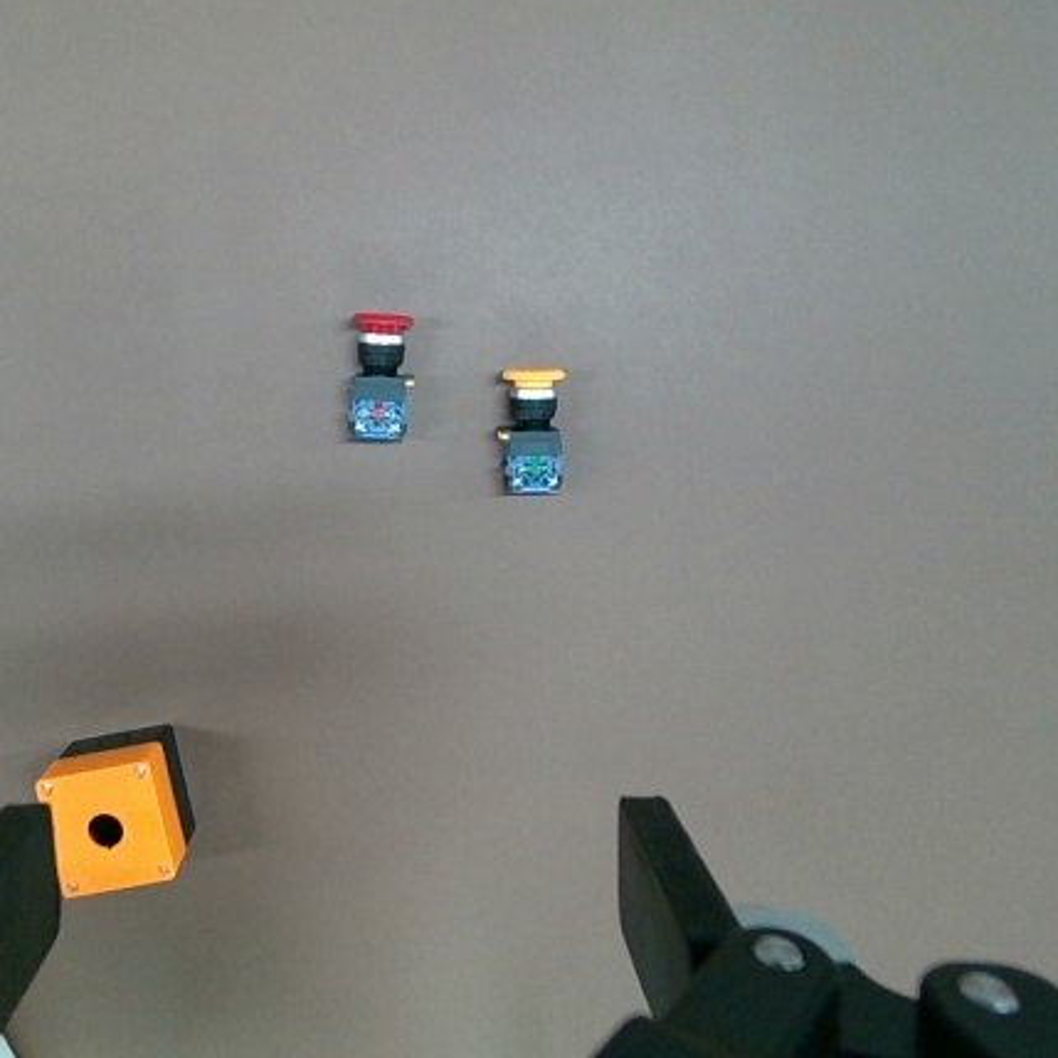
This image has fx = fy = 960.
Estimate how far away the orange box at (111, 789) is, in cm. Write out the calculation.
Actual size ≈ 9.7 cm
Endpoints: (101, 735), (131, 885)
Size in pixels = √((131 − 101)² + (885 − 735)²) = 153 px
Depth = focal length × actual size ÷ size in pixels = 960 × 9.7 ÷ 153 = 60.9 cm
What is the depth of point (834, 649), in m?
0.631
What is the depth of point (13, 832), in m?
0.136
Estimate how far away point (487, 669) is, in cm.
63.3
